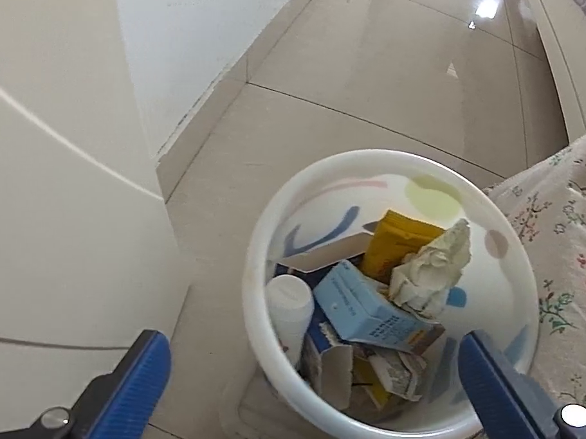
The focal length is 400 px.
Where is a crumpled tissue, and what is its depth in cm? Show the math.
Location: (431, 269)
Endpoints: (406, 310), (452, 225)
Apparent size = √((452 − 406)² + (310 − 225)²) = 97 px
True size ≈ 6.9 cm
Depth = focal length × true size ÷ apparent size = 400 × 6.9 ÷ 97 = 28.5 cm
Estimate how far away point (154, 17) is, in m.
0.355
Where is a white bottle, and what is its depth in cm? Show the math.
Location: (288, 301)
Endpoints: (284, 274), (301, 351)
Apparent size = √((301 − 284)² + (351 − 274)²) = 79 px
True size ≈ 5.5 cm
Depth = focal length × true size ÷ apparent size = 400 × 5.5 ÷ 79 = 27.8 cm
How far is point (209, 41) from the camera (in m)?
0.511
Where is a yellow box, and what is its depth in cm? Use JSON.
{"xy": [393, 238], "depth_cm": 29.6}
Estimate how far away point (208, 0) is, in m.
0.451
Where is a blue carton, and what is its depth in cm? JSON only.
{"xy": [361, 308], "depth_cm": 25.0}
